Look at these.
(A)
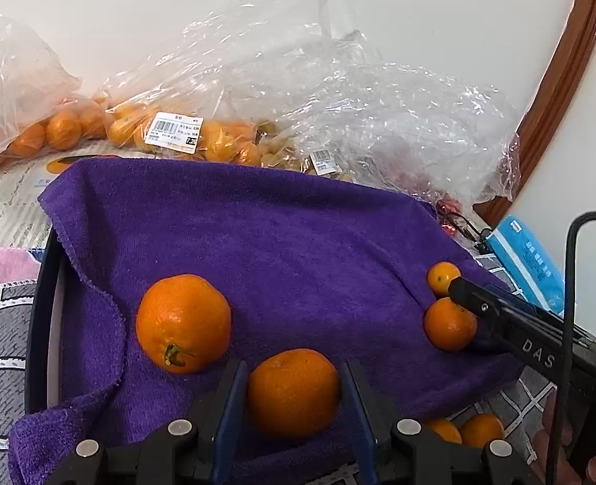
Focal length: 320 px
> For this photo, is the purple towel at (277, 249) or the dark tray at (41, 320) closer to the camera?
The dark tray
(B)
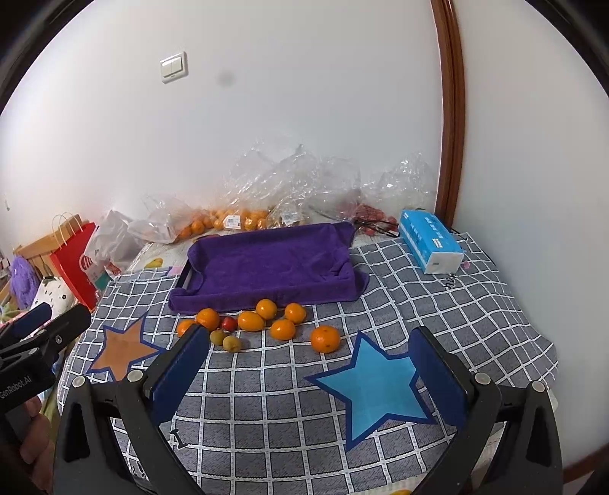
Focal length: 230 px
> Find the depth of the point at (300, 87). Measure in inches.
~19.5 inches
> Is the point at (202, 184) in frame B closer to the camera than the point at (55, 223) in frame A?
No
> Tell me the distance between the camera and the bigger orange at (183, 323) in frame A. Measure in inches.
~4.4 inches
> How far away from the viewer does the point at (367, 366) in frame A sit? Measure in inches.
~6.8 inches
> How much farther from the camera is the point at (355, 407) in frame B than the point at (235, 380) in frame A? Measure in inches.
5.7 inches
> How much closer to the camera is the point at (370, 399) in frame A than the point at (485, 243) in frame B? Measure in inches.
16.6 inches
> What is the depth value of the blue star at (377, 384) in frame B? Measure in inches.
~10.3 inches
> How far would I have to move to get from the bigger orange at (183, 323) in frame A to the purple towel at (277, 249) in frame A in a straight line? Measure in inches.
~4.8 inches
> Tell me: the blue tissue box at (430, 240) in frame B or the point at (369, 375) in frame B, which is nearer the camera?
The point at (369, 375) in frame B
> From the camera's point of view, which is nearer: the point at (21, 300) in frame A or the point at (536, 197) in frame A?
The point at (21, 300) in frame A
